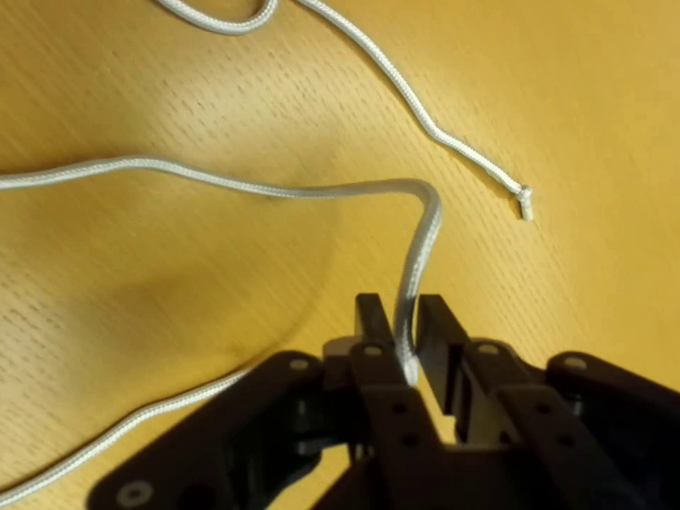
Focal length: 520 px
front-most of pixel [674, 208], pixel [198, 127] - pixel [198, 127]
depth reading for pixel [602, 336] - 40 centimetres
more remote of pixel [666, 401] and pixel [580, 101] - pixel [580, 101]
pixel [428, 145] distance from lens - 30 centimetres
